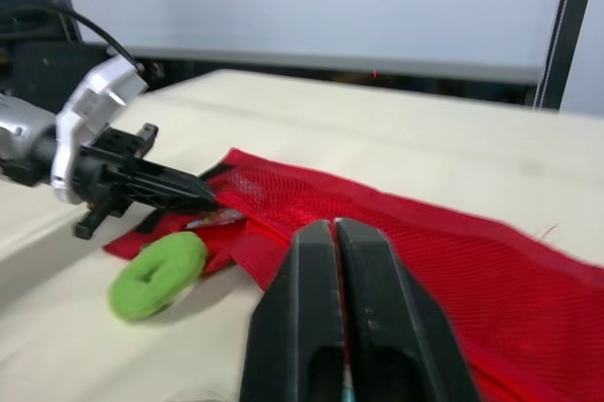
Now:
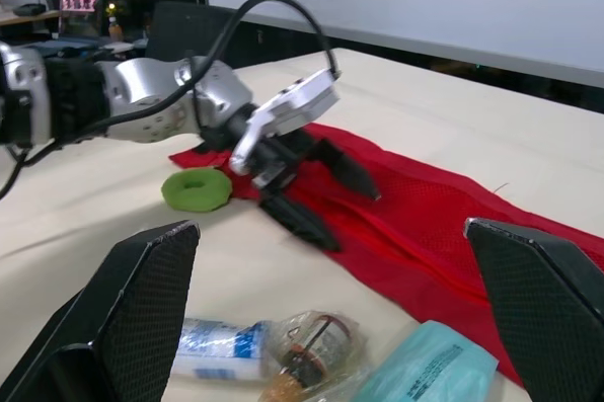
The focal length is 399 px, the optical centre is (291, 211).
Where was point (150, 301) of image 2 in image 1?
on the gripper
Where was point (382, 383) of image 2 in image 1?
out of view
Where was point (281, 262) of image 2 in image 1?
[146, 333]
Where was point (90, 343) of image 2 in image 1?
on the gripper
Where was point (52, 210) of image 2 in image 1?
out of view
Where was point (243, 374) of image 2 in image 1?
out of view
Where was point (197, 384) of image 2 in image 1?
out of view
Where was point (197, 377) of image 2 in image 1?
out of view
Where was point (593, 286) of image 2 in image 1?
on the gripper
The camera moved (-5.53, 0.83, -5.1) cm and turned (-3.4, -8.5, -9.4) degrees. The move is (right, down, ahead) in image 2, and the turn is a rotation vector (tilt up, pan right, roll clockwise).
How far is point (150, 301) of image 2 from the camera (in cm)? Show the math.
In image 1: it moves with the camera, so can't triangulate
Depth ≈ 7.2 cm
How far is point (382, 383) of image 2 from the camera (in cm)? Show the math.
In image 1: out of view, so can't triangulate
Depth ≈ 19.7 cm
